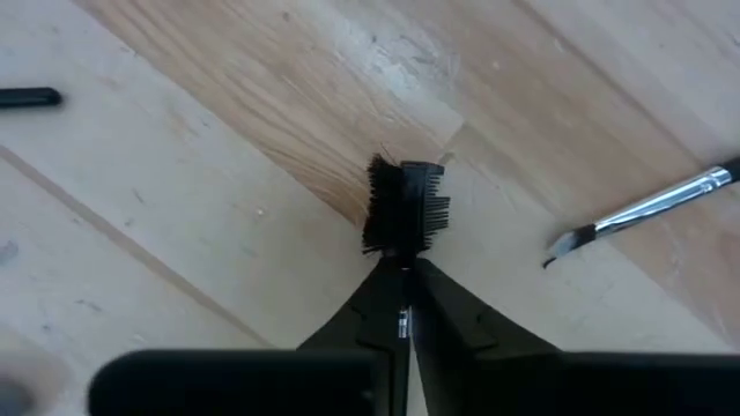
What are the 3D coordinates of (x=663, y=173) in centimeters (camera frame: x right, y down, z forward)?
(8.3, -1.0, 10.6)

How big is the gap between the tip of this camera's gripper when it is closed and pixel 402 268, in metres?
0.010

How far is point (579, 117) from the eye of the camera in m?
0.103

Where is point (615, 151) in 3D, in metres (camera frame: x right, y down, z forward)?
(0.068, -0.016, 0.104)

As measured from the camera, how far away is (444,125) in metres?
0.101

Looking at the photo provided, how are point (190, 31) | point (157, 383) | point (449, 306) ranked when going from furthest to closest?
point (190, 31) → point (449, 306) → point (157, 383)

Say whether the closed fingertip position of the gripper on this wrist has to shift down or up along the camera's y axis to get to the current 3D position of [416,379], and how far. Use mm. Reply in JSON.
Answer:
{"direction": "down", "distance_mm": 31}

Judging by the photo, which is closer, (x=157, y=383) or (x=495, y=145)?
(x=157, y=383)

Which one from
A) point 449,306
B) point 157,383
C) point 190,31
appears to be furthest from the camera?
point 190,31

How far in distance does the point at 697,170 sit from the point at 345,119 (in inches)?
3.96

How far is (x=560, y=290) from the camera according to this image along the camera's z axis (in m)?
0.109

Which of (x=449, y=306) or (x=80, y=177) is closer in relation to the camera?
(x=449, y=306)

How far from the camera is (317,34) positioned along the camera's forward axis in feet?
0.317

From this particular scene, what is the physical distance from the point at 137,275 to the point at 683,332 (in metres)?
0.160

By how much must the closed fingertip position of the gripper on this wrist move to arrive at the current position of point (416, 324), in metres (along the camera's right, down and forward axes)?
(0.001, 0.009, -0.017)

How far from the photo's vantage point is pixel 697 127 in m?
0.105

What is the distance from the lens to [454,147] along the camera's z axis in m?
0.102

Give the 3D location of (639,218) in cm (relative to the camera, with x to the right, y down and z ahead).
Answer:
(7.6, 0.2, 10.6)

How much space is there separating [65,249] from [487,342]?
0.109 meters

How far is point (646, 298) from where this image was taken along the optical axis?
4.36 inches

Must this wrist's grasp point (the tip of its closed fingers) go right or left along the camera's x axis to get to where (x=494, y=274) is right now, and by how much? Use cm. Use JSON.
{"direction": "right", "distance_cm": 2.5}

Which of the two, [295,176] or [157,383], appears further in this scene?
[295,176]

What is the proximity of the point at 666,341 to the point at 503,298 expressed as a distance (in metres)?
0.053

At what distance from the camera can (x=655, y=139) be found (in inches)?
4.11

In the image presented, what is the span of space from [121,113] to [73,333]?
0.205 feet

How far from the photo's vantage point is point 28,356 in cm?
10.4

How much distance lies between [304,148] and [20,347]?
0.316 feet
